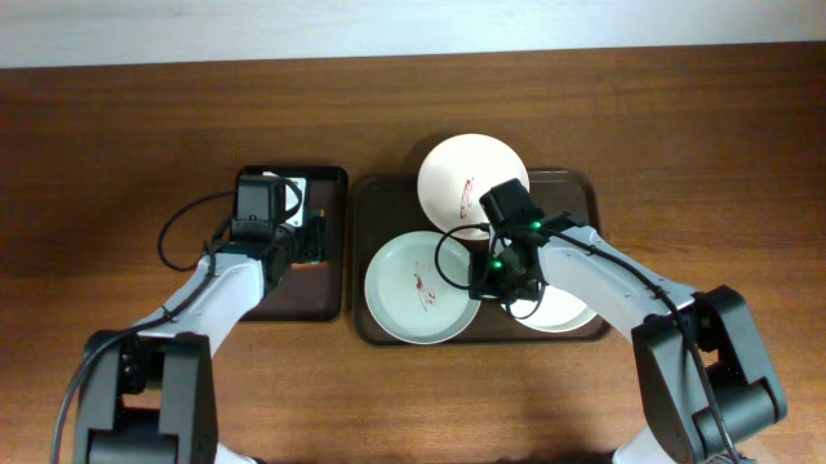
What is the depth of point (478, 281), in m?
0.811
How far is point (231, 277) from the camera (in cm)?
59.2
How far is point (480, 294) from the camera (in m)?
0.806
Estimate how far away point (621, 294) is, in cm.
52.4
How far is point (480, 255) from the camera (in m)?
0.827
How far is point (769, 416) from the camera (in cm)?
46.8
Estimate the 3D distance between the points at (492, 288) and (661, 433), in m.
0.346
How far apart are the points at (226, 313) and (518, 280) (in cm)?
37.1
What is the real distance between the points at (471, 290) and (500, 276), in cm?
4.7
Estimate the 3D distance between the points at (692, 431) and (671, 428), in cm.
2.1
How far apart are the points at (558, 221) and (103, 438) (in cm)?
48.6
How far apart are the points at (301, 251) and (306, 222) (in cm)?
4.2
